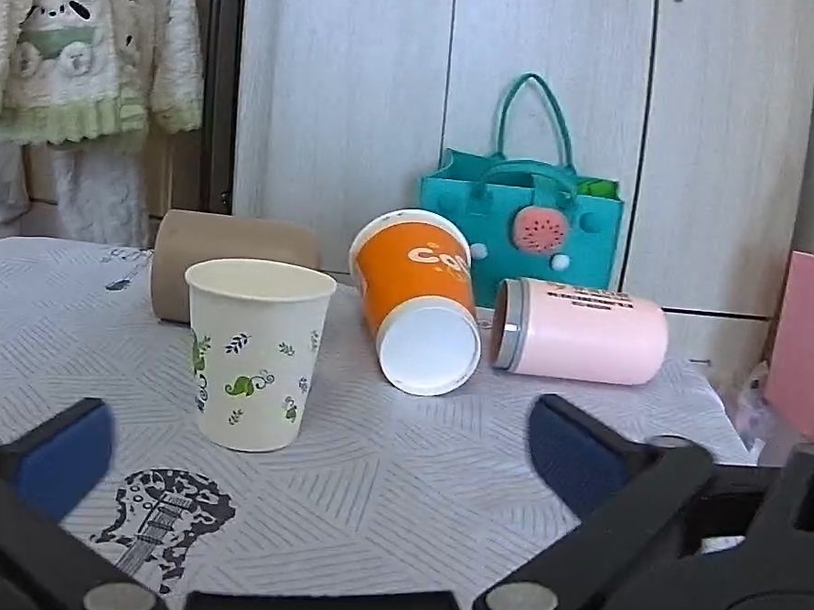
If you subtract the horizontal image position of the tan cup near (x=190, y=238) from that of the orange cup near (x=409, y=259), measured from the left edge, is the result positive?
Yes
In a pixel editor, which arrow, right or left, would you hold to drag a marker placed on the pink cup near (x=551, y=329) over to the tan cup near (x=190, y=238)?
Left
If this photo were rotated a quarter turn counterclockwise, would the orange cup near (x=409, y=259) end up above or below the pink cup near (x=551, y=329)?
Below
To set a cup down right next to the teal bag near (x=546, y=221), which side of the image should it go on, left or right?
Right
